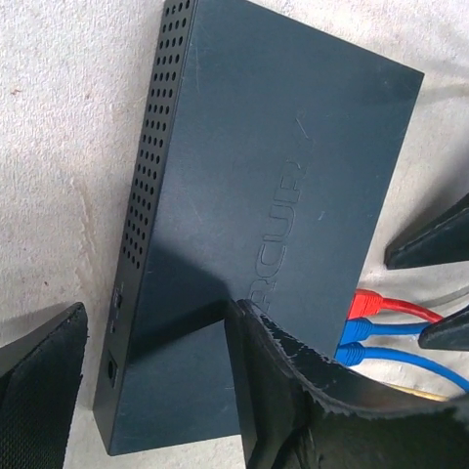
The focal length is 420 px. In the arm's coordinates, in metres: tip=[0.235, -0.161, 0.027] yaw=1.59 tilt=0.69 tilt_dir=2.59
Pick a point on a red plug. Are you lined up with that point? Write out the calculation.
Red plug: at (364, 307)
Going straight down, the gripper lands at: (163, 307)
Gap right in the image ≈ 0.107 m
Gap up in the image ≈ -0.022 m
Image right, in the arm's axes = (cos(yaw), sin(yaw)) = (cos(1.59), sin(1.59)) = (-0.019, 1.000)
Image up, in the arm's axes = (-sin(yaw), cos(yaw)) = (-1.000, -0.019)
Move = gap right · image right + gap up · image up = 0.107 · (-0.019, 1.000) + (-0.022) · (-1.000, -0.019) = (0.020, 0.107) m
Target = tip + move = (0.235, -0.161) + (0.020, 0.107) = (0.255, -0.054) m
Distance to move = √(0.020² + 0.107²) = 0.109 m
Lined up (within 0.02 m)? 0.109 ≥ 0.02, so no
